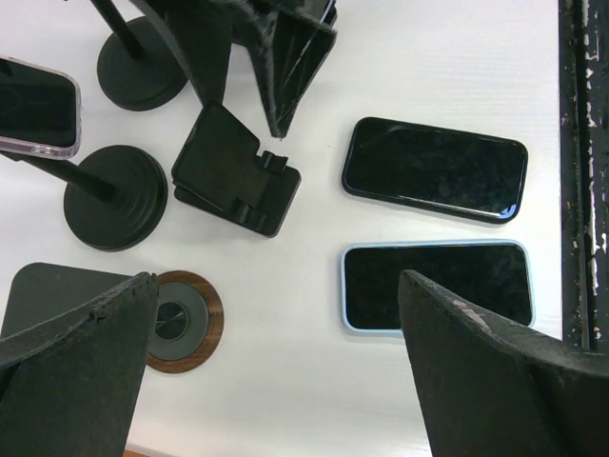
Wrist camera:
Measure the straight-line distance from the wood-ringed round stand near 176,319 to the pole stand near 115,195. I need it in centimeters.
14.1 cm
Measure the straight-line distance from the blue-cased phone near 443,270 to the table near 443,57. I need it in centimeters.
20.8 cm
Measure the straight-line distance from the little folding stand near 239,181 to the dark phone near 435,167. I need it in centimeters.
17.2 cm
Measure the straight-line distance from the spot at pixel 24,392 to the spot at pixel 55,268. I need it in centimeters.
23.2 cm
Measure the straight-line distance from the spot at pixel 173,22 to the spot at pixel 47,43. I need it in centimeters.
32.8 cm
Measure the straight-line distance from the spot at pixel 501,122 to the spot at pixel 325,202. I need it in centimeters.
17.4 cm
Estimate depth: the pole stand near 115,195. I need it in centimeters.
40.3 cm
